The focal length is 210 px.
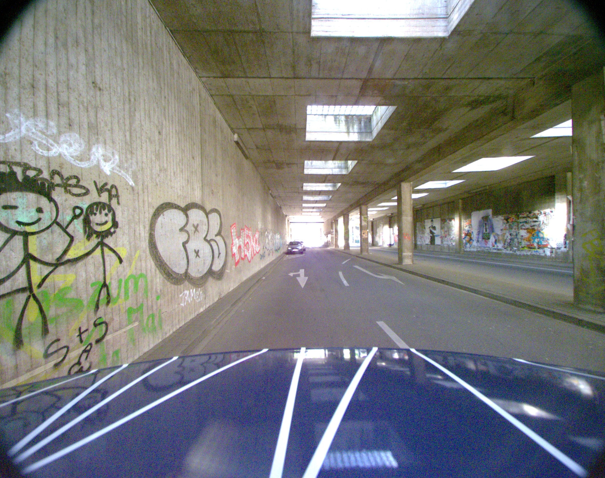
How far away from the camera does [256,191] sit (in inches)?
409

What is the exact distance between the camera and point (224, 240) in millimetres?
5875

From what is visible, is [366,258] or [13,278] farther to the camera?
[366,258]

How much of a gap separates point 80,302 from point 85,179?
121 cm

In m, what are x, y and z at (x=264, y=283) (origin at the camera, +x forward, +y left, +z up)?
(8.38, 1.55, -1.66)

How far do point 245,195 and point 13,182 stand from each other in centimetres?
679

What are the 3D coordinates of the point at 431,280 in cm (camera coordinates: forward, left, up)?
(722, -435, -134)

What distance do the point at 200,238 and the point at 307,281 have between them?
4.88 metres

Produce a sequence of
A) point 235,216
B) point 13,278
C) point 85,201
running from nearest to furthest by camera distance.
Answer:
1. point 13,278
2. point 85,201
3. point 235,216

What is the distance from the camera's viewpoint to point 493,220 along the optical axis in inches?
581

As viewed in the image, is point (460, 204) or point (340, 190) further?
point (460, 204)

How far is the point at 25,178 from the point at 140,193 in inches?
47.2

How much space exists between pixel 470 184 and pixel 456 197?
15.5 feet

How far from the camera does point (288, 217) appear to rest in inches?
1294

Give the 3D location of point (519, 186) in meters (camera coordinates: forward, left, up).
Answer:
(12.84, -13.07, 3.33)

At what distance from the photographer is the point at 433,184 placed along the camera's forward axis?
1485 cm

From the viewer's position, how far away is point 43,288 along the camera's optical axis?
1738 millimetres

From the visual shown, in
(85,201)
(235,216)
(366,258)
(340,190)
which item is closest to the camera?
(85,201)

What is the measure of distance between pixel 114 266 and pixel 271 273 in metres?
8.41

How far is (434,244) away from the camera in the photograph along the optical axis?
21.6 meters

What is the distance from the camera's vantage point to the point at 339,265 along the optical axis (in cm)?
1298

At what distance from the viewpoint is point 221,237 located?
570 cm

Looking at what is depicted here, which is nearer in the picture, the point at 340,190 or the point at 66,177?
the point at 66,177
